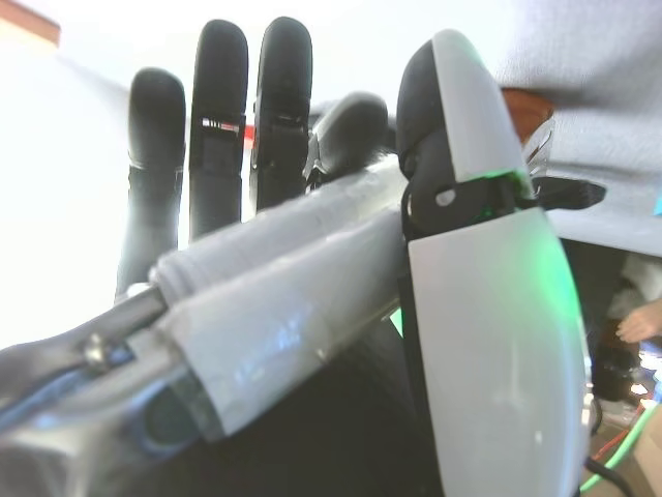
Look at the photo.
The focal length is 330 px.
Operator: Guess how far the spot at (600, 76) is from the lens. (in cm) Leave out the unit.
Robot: 13.7
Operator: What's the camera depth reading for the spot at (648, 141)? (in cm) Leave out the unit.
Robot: 17.9
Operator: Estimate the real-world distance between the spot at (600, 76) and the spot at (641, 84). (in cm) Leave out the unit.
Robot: 1.8
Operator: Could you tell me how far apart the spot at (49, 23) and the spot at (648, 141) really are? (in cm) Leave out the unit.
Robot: 38.5
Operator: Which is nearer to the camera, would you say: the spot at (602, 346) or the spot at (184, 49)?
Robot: spot at (184, 49)
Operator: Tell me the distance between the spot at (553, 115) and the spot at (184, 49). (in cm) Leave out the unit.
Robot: 23.2
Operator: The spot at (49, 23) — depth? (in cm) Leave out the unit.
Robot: 20.4
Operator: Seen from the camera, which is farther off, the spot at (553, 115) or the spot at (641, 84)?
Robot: spot at (553, 115)
